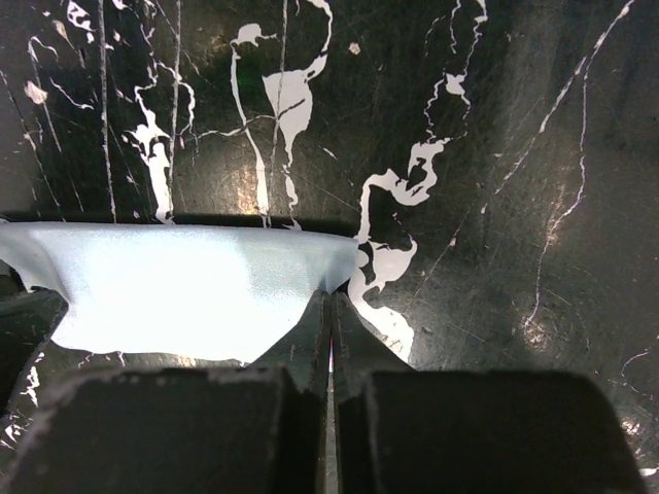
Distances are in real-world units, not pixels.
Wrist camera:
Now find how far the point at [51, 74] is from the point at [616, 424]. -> about 15.4 centimeters
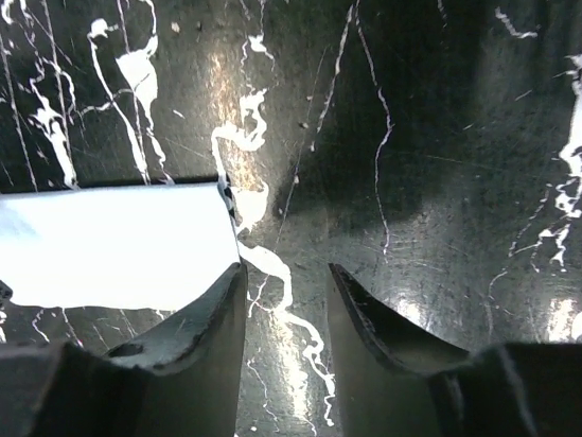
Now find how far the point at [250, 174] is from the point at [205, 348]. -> about 9.0 centimeters
